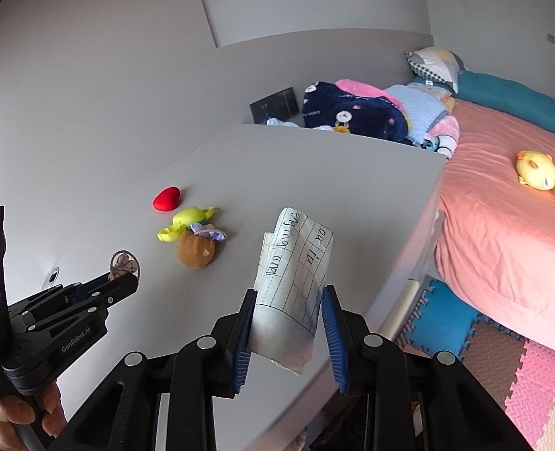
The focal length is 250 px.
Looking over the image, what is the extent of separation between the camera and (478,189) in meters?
0.590

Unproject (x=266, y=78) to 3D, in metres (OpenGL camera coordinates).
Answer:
(-0.035, 0.411, -0.606)

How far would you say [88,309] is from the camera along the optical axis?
0.401ft

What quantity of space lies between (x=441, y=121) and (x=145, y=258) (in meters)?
1.064

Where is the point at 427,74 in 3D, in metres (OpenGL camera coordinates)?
(1.009, 1.051, -1.225)

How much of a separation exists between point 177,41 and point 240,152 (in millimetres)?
312

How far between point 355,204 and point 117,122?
468 mm

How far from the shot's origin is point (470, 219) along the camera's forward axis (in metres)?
0.571

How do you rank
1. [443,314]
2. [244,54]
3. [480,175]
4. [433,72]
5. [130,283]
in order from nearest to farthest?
[130,283] → [244,54] → [480,175] → [443,314] → [433,72]

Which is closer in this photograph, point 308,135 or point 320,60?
point 308,135

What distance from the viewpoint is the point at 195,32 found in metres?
0.413

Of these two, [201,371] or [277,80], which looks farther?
[277,80]

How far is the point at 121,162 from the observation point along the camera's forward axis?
16.95 inches

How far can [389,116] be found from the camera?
0.516 metres

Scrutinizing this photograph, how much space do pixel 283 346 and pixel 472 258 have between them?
2.640 feet

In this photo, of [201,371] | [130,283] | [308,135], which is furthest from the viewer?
[308,135]

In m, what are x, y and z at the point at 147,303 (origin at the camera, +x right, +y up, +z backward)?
(-0.144, -0.084, -0.235)

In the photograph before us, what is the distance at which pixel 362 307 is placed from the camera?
0.179 metres

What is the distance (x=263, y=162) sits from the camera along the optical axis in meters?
0.396

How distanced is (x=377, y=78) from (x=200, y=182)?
112.1 cm

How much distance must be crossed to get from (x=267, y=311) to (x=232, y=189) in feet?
0.918

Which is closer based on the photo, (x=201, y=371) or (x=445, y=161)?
(x=201, y=371)

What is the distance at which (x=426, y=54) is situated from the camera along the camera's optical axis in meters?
1.185
